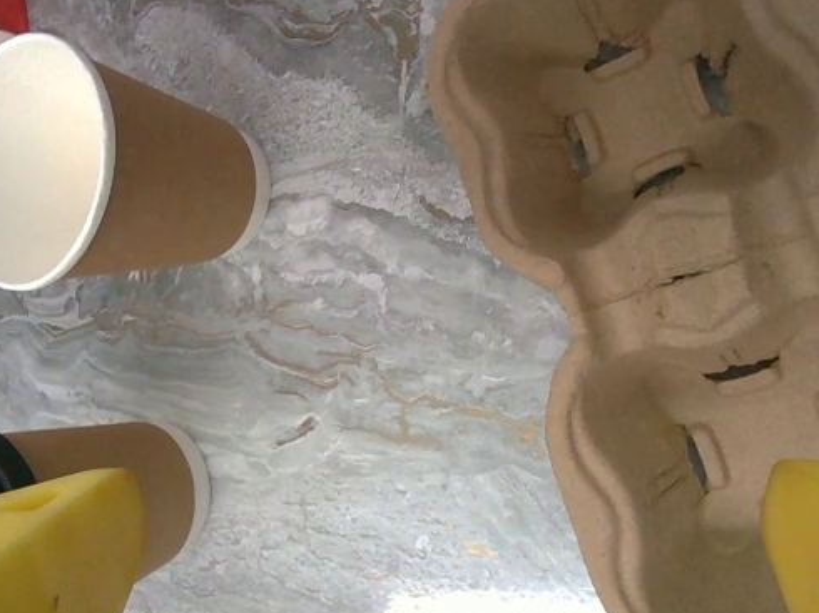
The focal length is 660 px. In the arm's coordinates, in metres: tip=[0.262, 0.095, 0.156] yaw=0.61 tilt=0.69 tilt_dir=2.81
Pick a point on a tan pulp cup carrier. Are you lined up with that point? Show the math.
Tan pulp cup carrier: pixel (696, 233)
Going straight down, the gripper lands at: (611, 406)
Offset right in the image: about 0.026 m
Offset up in the image: about 0.045 m
Image right, in the arm's axes = (cos(yaw), sin(yaw)) = (cos(0.61), sin(0.61)) = (0.820, 0.573)
Image up, in the arm's axes = (-sin(yaw), cos(yaw)) = (-0.573, 0.820)
Move = offset right * image right + offset up * image up = 0.026 * (0.820, 0.573) + 0.045 * (-0.573, 0.820) = (-0.004, 0.052) m
Goal = tip + move = (0.262, 0.095) + (-0.004, 0.052) = (0.258, 0.147) m
Distance to move = sqrt((-0.004)^2 + 0.052^2) = 0.052 m
Lined up (within 0.02 m)? 0.052 >= 0.02, so no
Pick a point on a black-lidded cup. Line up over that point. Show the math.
Black-lidded cup: pixel (94, 448)
Going straight down, the gripper lands at: (611, 406)
Offset right in the image: about -0.206 m
Offset up in the image: about -0.023 m
Image right, in the arm's axes = (cos(yaw), sin(yaw)) = (cos(0.61), sin(0.61)) = (0.820, 0.573)
Image up, in the arm's axes = (-sin(yaw), cos(yaw)) = (-0.573, 0.820)
Move = offset right * image right + offset up * image up = -0.206 * (0.820, 0.573) + (-0.023) * (-0.573, 0.820) = (-0.156, -0.137) m
Goal = tip + move = (0.262, 0.095) + (-0.156, -0.137) = (0.106, -0.042) m
Distance to move = sqrt((-0.156)^2 + (-0.137)^2) = 0.208 m
Lined up to begin with (within 0.02 m)? 0.208 >= 0.02, so no
